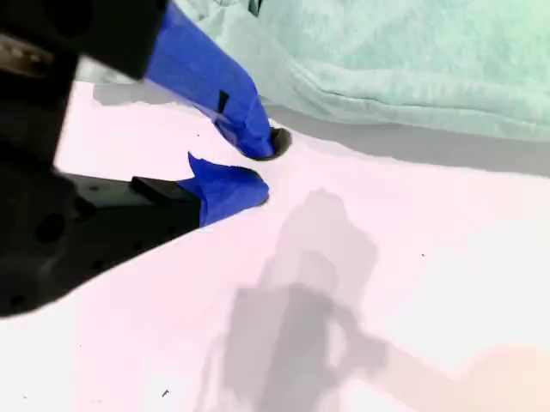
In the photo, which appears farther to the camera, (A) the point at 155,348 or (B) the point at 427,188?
(A) the point at 155,348

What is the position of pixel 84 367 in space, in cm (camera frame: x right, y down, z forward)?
(-11.7, 9.5, 20.3)

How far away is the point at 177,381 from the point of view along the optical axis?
0.548 ft

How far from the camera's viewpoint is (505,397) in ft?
0.341

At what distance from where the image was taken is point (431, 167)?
123 millimetres

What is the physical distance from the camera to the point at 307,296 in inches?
5.53

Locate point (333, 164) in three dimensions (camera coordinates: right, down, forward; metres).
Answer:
(0.024, -0.019, 0.142)

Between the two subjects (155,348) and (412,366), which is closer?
(412,366)

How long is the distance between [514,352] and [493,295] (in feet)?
0.057

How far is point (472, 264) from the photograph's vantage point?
4.46 inches

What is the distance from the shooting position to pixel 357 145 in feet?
0.452

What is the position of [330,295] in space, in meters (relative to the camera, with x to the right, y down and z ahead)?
(0.021, 0.034, 0.136)

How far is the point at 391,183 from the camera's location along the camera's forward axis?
13.0 centimetres

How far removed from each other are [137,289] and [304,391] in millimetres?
108

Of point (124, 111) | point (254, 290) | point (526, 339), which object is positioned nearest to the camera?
point (526, 339)

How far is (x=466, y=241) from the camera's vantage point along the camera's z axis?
4.53 inches

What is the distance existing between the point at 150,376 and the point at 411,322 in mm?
136

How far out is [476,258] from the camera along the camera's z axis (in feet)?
0.370

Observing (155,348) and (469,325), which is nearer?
(469,325)

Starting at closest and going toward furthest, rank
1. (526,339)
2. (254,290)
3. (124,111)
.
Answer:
(526,339) < (254,290) < (124,111)

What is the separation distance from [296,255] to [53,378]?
0.624ft

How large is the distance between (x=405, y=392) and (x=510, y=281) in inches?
2.05

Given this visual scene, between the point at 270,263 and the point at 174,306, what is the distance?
2.41 inches
